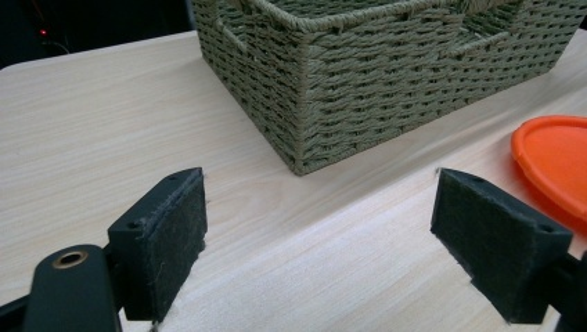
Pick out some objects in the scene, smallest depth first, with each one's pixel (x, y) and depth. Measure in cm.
1. green woven basket: [324, 82]; 20.4 cm
2. orange plastic plate: [551, 151]; 26.3 cm

